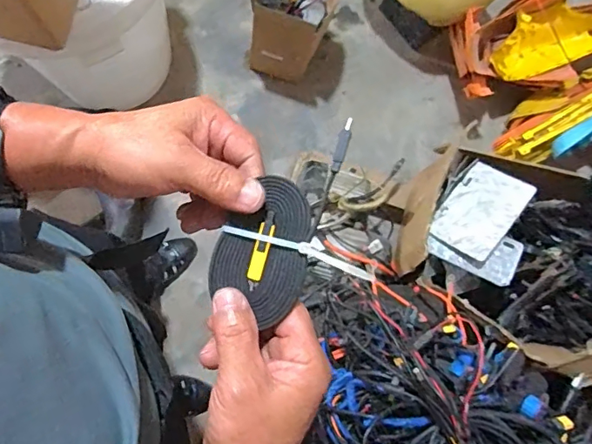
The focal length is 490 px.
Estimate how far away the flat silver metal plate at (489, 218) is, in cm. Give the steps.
Opposite edges: (505, 173), (453, 251)
True size: about 18.1 cm
Size in the image = sqrt((505 - 453)^2 + (251 - 173)^2) = 94 px
Distance = focal length * true size / size in the image = 490 * 18.1 / 94 = 94.4 cm
